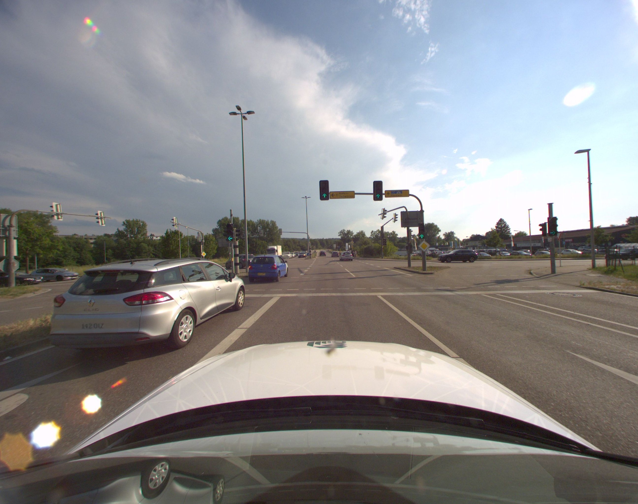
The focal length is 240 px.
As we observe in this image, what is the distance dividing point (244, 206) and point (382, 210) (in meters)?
16.5

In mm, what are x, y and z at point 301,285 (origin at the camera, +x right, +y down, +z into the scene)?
(-989, 1596, 10926)

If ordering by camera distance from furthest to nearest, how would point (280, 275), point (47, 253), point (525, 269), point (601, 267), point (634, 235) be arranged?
point (634, 235) > point (47, 253) > point (525, 269) > point (601, 267) > point (280, 275)

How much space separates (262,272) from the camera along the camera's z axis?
12.1 m

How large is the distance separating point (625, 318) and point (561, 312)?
3.19 feet

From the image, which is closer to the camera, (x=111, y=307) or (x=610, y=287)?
(x=111, y=307)

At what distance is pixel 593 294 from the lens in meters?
7.67

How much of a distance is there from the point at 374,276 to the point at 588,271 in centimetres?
1241

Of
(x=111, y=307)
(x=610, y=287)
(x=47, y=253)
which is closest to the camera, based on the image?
(x=111, y=307)

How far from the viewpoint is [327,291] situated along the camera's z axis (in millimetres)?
9228

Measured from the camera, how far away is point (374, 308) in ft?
20.4

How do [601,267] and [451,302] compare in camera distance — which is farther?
[601,267]

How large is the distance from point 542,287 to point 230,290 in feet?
37.8

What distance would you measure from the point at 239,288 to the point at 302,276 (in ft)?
28.4

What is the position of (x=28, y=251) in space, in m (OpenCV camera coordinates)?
(-41.86, 0.18, 33.88)

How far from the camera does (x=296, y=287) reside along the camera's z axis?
10341 millimetres

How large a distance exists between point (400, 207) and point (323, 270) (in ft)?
30.7

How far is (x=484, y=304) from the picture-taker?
6754 millimetres

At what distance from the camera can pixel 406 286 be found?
1042cm

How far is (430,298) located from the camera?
24.8 feet

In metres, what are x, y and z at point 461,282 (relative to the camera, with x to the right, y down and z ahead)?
(6.40, 1.48, 11.06)

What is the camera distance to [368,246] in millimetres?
46575

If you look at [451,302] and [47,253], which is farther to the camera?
[47,253]
